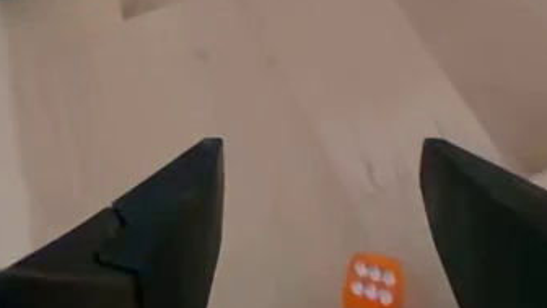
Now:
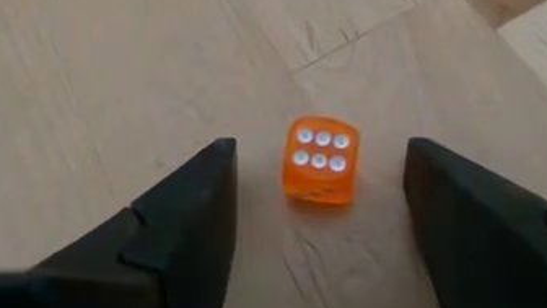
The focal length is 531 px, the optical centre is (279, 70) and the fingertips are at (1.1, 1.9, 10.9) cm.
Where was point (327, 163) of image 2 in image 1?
[377, 296]
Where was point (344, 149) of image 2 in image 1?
[391, 285]
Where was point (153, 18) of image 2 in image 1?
[244, 143]
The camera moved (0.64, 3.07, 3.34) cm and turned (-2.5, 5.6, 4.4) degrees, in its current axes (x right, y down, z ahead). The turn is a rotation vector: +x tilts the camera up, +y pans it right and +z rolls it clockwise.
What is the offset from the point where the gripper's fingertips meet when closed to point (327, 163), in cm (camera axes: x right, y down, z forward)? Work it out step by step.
In image 1: (377, 296)
Lens distortion: small
Corrected for the turn = (377, 296) rotated by (2.5, -5.6, -4.4) degrees = (339, 260)
Parallax in y = 260 - 163 = 97 px
Pixels from centre = 260 - 70 = 190 px
Depth = (focal length * move down - pixels from centre * move ahead) / parallax = (531 * 3.07 - 190 * 3.34) / 97 = (1630.17 - 634.6) / 97 = 995.57 / 97 = 10.3 cm
Right of the camera = (x - centre x) * depth / focal length = (327 - 279) * 10.3 / 531 = 0.9 cm
Down from the camera = (y - centre y) * depth / focal length = (163 - 70) * 10.3 / 531 = 1.8 cm
Offset = (right, down, depth) - fingertips = (0.9, 1.8, 10.3) - (1.1, 1.9, 10.9) = (-0.2, -0.1, -0.6) cm
Would the fingertips close on that exact spot? yes
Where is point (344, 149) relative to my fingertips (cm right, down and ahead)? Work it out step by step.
In image 1: (391, 285)
Lens distortion: small
Corrected for the turn = (391, 285) rotated by (2.5, -5.6, -4.4) degrees = (351, 248)
Parallax in y = 248 - 149 = 99 px
Pixels from centre = 248 - 70 = 178 px
Depth = (focal length * move down - pixels from centre * move ahead) / parallax = (531 * 3.07 - 178 * 3.34) / 99 = (1630.17 - 594.52) / 99 = 1035.65 / 99 = 10.5 cm
Right of the camera = (x - centre x) * depth / focal length = (344 - 279) * 10.5 / 531 = 1.3 cm
Down from the camera = (y - centre y) * depth / focal length = (149 - 70) * 10.5 / 531 = 1.6 cm
Offset = (right, down, depth) - fingertips = (1.3, 1.6, 10.5) - (1.1, 1.9, 10.9) = (0.2, -0.3, -0.4) cm
Would the fingertips close on that exact spot? yes
